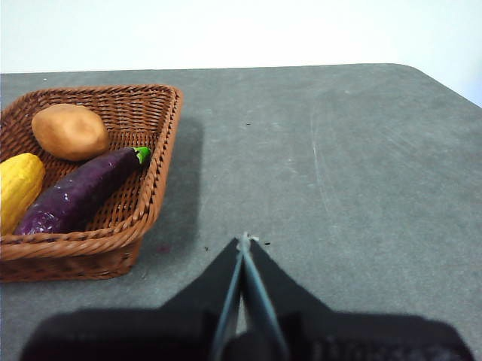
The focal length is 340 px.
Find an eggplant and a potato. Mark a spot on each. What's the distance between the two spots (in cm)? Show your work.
Eggplant: pixel (65, 207), depth ≈ 25.3 cm
Potato: pixel (69, 131), depth ≈ 33.4 cm
Offset in the image plane ≈ 7.8 cm
Depth offset = 33.4 - 25.3 = 8.1 cm
Distance = sqrt(offset in the image plane^2 + depth offset^2) = sqrt(7.8^2 + 8.1^2) = 11.2 cm
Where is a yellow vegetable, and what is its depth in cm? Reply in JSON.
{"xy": [22, 172], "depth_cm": 29.6}
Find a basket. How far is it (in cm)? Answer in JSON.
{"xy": [139, 114], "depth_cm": 43.3}
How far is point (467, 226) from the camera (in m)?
0.311
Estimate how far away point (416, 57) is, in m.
0.742
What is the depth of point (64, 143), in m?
0.336
